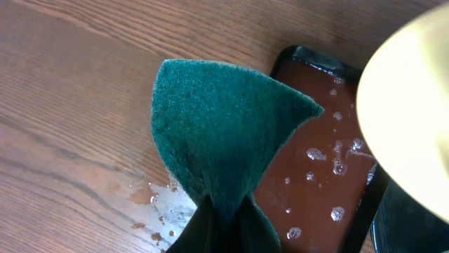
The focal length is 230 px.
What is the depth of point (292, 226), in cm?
31.4
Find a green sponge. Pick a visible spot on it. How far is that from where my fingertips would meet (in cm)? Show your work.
Where the fingertips would meet: at (224, 207), depth ≈ 9.5 cm
Green sponge: at (228, 114), depth ≈ 8.9 cm
Forward = object depth − fingertip depth = 8.9 − 9.5 = -0.6 cm
Right of the fingertips ≈ 0.2 cm
Down from the fingertips ≈ -3.8 cm
Distance = √(forward² + right² + down²) = √((-0.6)² + 0.2² + (-3.8)²) = 3.9 cm
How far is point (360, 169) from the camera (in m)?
0.308
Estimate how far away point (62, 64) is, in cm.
36.1
